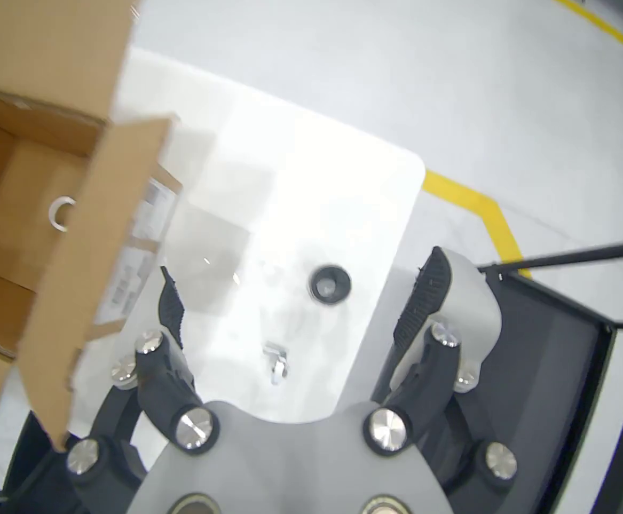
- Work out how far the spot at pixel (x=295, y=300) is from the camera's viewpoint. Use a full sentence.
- The z-distance from the camera to the spot at pixel (x=295, y=300) is 37.4 centimeters.
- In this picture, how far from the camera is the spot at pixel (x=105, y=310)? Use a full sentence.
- The range from the camera to the spot at pixel (x=105, y=310) is 29.0 centimeters.
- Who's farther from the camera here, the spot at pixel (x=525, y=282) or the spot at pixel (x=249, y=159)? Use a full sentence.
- Looking at the spot at pixel (x=525, y=282) and the spot at pixel (x=249, y=159), the one further back is the spot at pixel (x=525, y=282).
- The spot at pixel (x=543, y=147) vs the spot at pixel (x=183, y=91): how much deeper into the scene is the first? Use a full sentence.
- The distance from the camera to the spot at pixel (x=543, y=147) minus the distance to the spot at pixel (x=183, y=91) comes out to 72.5 centimeters.
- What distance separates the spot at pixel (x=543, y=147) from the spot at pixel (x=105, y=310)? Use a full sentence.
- Measured point to point, the spot at pixel (x=543, y=147) and the spot at pixel (x=105, y=310) are 164.6 centimeters apart.
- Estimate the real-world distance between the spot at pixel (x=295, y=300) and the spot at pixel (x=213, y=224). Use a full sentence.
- distance from the spot at pixel (x=295, y=300) to the spot at pixel (x=213, y=224) is roughly 16.5 centimeters
